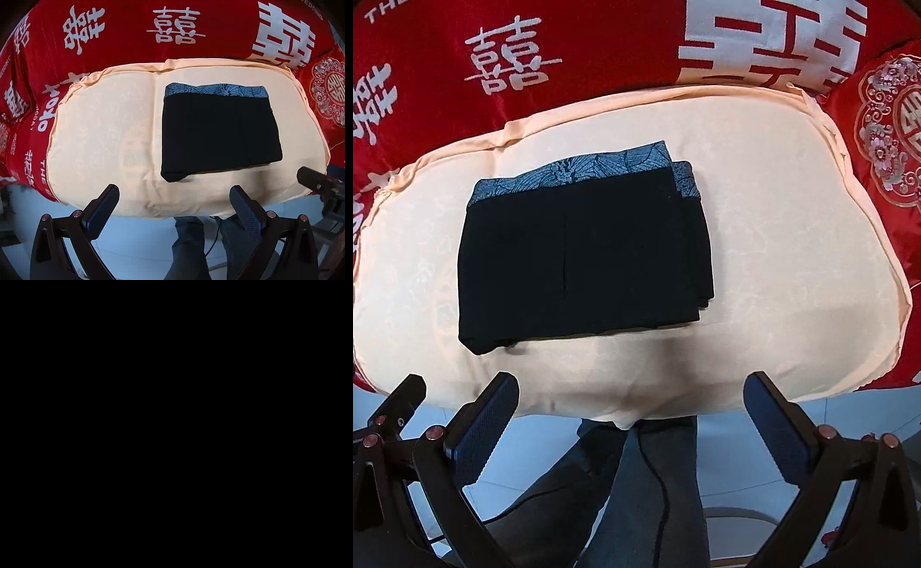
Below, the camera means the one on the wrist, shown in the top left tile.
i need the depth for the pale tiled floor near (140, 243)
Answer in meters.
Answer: 0.712 meters
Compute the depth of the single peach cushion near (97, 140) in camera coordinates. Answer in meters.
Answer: 0.338 meters
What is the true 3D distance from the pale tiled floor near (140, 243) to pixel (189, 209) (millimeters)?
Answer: 694 millimeters
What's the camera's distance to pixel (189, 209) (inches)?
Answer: 12.6 inches
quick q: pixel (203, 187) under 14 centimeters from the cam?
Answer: no
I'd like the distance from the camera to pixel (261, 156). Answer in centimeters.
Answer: 26.0 centimeters
